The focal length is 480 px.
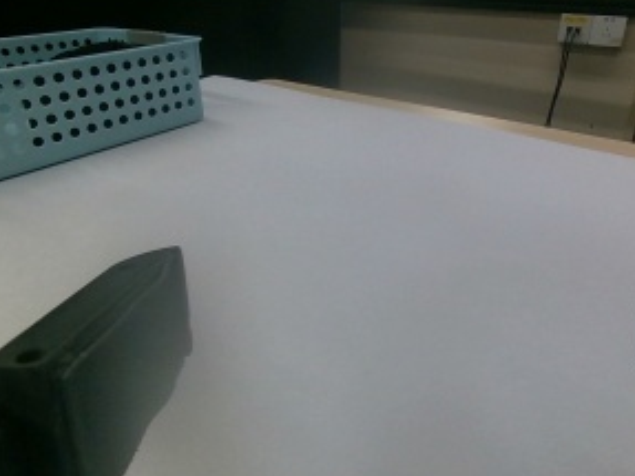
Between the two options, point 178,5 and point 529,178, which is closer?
point 529,178

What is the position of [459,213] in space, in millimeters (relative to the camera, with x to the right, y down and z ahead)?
(97, -16, 318)

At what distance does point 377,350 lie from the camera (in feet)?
0.713

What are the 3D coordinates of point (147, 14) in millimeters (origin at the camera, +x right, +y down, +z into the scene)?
(-332, -442, 982)

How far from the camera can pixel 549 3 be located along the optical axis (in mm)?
1269

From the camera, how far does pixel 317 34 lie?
137.6 centimetres

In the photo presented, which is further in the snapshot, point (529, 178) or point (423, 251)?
point (529, 178)

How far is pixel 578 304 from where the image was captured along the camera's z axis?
0.230m

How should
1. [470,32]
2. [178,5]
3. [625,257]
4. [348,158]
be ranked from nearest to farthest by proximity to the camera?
[625,257] < [348,158] < [178,5] < [470,32]

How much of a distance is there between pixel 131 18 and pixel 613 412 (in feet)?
3.425

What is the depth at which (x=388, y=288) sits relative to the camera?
0.839 feet

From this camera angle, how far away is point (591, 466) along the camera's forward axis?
0.159m

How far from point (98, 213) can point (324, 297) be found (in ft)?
0.636

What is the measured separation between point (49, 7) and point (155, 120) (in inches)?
21.93

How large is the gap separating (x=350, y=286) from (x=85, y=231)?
7.48 inches

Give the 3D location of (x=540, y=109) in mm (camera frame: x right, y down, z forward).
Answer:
(695, -399, 1419)

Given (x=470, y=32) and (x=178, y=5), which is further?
(x=470, y=32)

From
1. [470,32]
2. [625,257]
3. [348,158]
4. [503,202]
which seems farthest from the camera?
[470,32]

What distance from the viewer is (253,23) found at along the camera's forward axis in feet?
3.875

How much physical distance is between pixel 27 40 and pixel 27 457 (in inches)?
24.57

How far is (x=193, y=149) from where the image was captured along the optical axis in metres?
0.460

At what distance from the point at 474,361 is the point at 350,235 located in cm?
12.4

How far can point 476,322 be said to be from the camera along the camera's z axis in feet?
0.745
